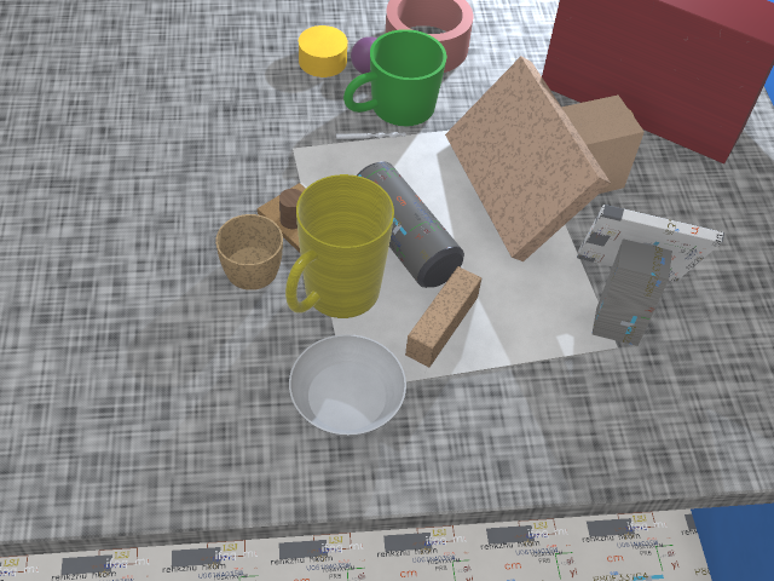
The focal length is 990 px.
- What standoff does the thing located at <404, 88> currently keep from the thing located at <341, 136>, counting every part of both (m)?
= 0.014
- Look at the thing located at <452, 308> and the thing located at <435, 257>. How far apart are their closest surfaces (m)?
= 0.006
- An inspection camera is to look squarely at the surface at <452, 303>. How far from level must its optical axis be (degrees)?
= 89
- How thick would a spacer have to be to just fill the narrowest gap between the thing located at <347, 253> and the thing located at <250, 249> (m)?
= 0.021
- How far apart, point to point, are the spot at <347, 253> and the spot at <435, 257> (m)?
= 0.108
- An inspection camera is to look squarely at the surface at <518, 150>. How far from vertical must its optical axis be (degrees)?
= 51
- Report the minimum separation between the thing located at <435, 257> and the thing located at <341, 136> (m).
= 0.077
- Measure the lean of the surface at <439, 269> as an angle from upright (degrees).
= 0
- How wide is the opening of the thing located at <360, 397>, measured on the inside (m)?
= 0.098
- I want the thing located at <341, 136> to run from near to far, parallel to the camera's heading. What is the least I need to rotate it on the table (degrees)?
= 80
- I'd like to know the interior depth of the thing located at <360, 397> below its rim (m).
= 0.022
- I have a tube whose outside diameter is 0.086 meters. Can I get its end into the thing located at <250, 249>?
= no
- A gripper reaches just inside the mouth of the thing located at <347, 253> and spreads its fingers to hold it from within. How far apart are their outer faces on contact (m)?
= 0.082
